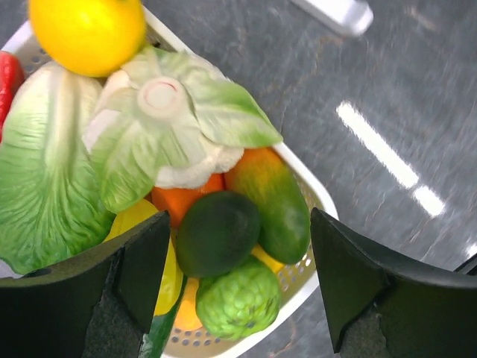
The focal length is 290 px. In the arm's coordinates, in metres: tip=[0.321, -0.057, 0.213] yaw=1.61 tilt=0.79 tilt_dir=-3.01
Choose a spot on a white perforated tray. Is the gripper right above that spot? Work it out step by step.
White perforated tray: at (299, 279)
Where the gripper would land: (249, 196)
Gap right in the image: about 0.043 m
Gap up in the image: about -0.089 m
Image right, in the arm's axes = (cos(yaw), sin(yaw)) = (cos(1.61), sin(1.61)) = (-0.039, 0.999)
Image up, in the arm's axes = (-sin(yaw), cos(yaw)) = (-0.999, -0.039)
Move = gap right * image right + gap up * image up = 0.043 * (-0.039, 0.999) + (-0.089) * (-0.999, -0.039) = (0.087, 0.046) m
Goal = tip + move = (0.321, -0.057) + (0.087, 0.046) = (0.408, -0.011) m
Distance to move = sqrt(0.087^2 + 0.046^2) = 0.098 m
Lined up (within 0.02 m)? 0.098 >= 0.02, so no
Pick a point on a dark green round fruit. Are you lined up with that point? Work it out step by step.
Dark green round fruit: at (219, 230)
Where the gripper would land: (249, 196)
Gap right in the image: about -0.020 m
Gap up in the image: about -0.021 m
Image right, in the arm's axes = (cos(yaw), sin(yaw)) = (cos(1.61), sin(1.61)) = (-0.039, 0.999)
Image up, in the arm's axes = (-sin(yaw), cos(yaw)) = (-0.999, -0.039)
Move = gap right * image right + gap up * image up = -0.020 * (-0.039, 0.999) + (-0.021) * (-0.999, -0.039) = (0.022, -0.019) m
Goal = tip + move = (0.321, -0.057) + (0.022, -0.019) = (0.343, -0.076) m
Distance to move = sqrt(0.022^2 + (-0.019)^2) = 0.029 m
Lined up (within 0.02 m)? 0.029 >= 0.02, so no
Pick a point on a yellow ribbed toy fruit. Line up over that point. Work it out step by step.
Yellow ribbed toy fruit: at (92, 36)
Where the gripper would land: (249, 196)
Gap right in the image: about -0.110 m
Gap up in the image: about 0.115 m
Image right, in the arm's axes = (cos(yaw), sin(yaw)) = (cos(1.61), sin(1.61)) = (-0.039, 0.999)
Image up, in the arm's axes = (-sin(yaw), cos(yaw)) = (-0.999, -0.039)
Move = gap right * image right + gap up * image up = -0.110 * (-0.039, 0.999) + 0.115 * (-0.999, -0.039) = (-0.111, -0.114) m
Goal = tip + move = (0.321, -0.057) + (-0.111, -0.114) = (0.210, -0.171) m
Distance to move = sqrt((-0.111)^2 + (-0.114)^2) = 0.159 m
Lined up before the move (within 0.02 m)? 0.159 >= 0.02, so no
